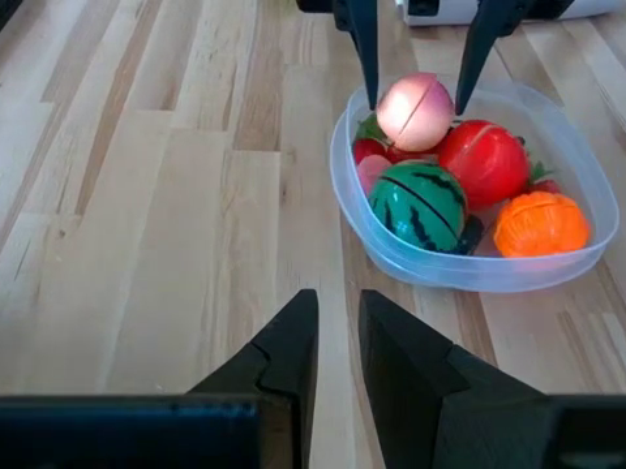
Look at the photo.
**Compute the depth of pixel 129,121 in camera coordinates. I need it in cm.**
Close to 34.2 cm.

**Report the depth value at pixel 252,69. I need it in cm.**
39.3 cm from the camera.

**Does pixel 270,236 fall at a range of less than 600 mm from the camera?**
yep

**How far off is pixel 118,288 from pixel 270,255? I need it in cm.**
It comes to 9.7 cm.

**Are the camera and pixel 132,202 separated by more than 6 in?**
yep

